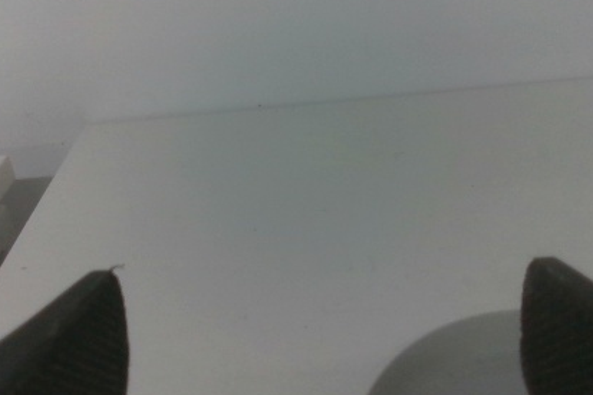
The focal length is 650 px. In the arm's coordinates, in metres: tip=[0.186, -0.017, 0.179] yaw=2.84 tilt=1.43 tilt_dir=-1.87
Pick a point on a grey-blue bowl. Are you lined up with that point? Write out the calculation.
Grey-blue bowl: at (454, 368)
Spot straight below the gripper: below the image
Error right in the image ≈ 0.067 m
Error up in the image ≈ 0.149 m
Image right, in the arm's axes = (cos(yaw), sin(yaw)) = (cos(2.84), sin(2.84)) = (-0.955, 0.297)
Image up, in the arm's axes = (-sin(yaw), cos(yaw)) = (-0.297, -0.955)
Move = error right × image right + error up × image up = 0.067 × (-0.955, 0.297) + 0.149 × (-0.297, -0.955) = (-0.108, -0.122) m
Goal = tip + move = (0.186, -0.017) + (-0.108, -0.122) = (0.078, -0.139) m
Distance to move = √((-0.108)² + (-0.122)²) = 0.163 m
Lined up (within 0.02 m)? 0.163 ≥ 0.02, so no
